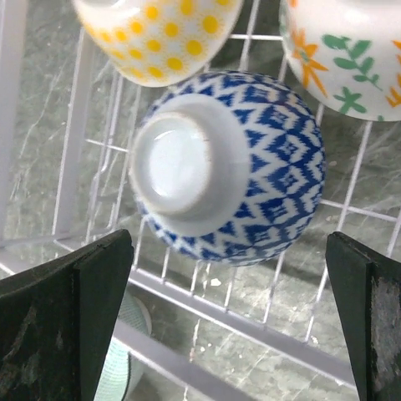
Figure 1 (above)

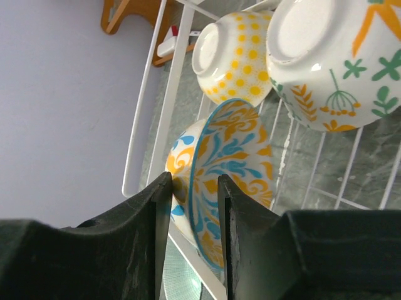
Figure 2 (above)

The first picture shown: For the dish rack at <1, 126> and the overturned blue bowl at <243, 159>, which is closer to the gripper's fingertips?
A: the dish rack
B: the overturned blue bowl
B
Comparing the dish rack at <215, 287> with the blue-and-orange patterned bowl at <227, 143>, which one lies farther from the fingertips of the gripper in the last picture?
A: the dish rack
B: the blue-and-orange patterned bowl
A
